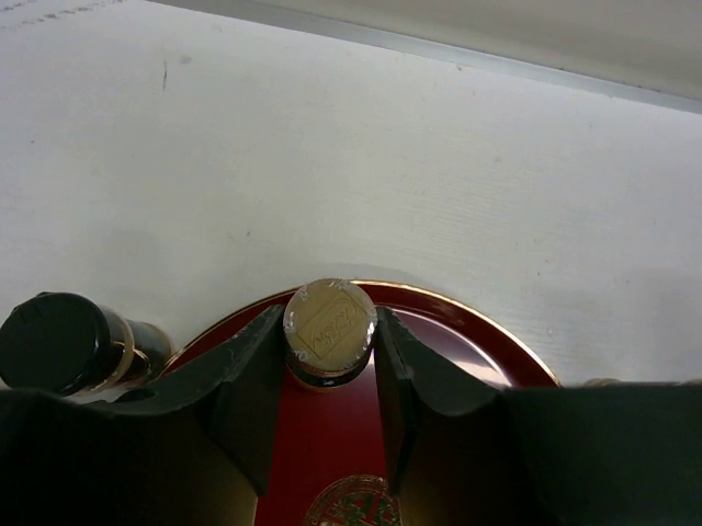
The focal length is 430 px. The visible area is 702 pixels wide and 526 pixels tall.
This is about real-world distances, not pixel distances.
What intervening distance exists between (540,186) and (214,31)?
278 millimetres

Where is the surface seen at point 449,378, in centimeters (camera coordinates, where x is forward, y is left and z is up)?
(8.3, -2.1, -2.1)

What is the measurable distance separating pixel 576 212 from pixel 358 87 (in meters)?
0.193

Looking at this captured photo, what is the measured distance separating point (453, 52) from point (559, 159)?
123 mm

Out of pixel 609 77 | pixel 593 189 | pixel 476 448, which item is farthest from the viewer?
pixel 609 77

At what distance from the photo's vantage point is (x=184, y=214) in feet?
0.947

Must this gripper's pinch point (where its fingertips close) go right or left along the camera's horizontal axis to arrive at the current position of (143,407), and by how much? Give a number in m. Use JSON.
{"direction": "left", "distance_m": 0.026}

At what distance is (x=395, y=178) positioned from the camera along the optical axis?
1.031 feet

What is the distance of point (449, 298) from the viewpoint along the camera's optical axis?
0.268 meters

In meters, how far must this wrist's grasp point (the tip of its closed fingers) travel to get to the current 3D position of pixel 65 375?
0.104

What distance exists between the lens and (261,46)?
0.329m

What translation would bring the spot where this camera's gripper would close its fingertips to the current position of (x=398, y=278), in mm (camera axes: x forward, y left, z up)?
(146, -43, 10)

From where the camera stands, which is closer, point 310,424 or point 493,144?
point 310,424

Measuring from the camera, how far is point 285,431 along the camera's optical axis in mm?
259

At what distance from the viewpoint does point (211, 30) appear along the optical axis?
327 millimetres

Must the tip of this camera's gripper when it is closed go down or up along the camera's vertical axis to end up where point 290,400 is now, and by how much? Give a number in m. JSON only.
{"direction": "down", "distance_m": 0.065}

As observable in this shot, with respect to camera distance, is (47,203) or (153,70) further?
(153,70)

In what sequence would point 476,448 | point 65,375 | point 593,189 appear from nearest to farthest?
point 476,448
point 65,375
point 593,189

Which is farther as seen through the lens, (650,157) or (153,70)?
(650,157)

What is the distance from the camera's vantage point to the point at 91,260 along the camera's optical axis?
27.4 centimetres

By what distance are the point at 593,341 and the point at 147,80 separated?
14.68 inches

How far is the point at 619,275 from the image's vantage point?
31.5 cm

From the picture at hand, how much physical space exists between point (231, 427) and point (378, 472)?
20.5 centimetres

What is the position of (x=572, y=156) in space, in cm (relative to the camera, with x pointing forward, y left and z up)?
(33.7, -18.2, 9.0)

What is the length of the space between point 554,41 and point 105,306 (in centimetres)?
38.2

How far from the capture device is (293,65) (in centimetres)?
32.8

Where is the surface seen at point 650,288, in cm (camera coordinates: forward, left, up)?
(31.6, -23.0, -1.5)
